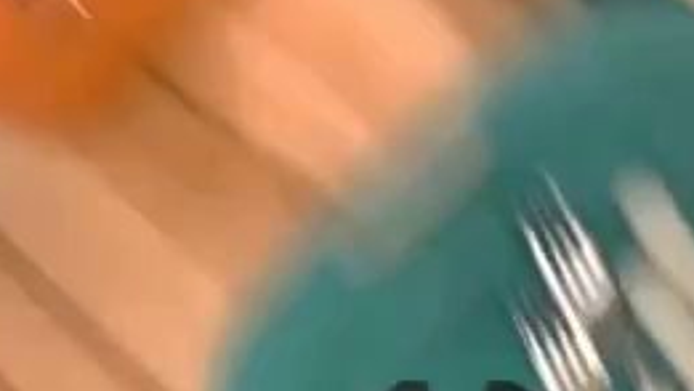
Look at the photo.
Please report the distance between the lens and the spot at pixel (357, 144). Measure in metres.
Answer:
approx. 0.352 metres
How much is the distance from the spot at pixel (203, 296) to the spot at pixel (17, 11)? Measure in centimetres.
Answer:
approx. 13.5 centimetres
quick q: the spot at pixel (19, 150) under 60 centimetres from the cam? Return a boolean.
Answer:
true
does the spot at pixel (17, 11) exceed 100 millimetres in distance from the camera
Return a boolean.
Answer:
true
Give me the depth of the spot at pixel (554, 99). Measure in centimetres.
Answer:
approx. 25.4 centimetres
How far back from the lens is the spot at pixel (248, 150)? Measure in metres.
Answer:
approx. 0.360 metres
